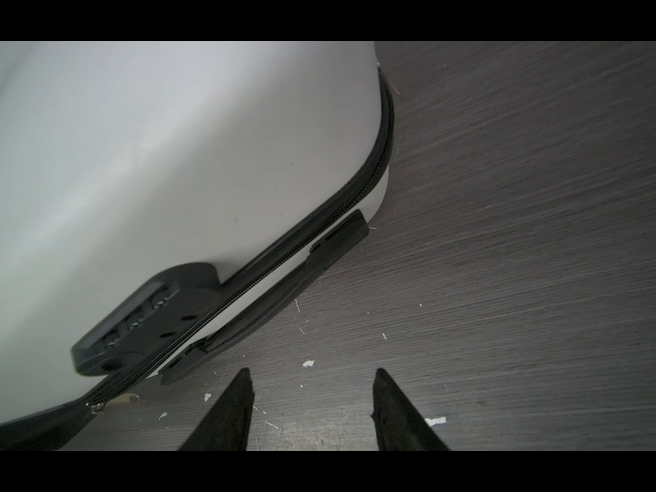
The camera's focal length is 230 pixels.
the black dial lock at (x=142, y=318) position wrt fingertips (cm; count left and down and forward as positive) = +7.3, -1.7, +1.5
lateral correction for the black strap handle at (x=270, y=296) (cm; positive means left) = +3.2
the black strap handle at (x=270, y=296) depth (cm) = 17.7
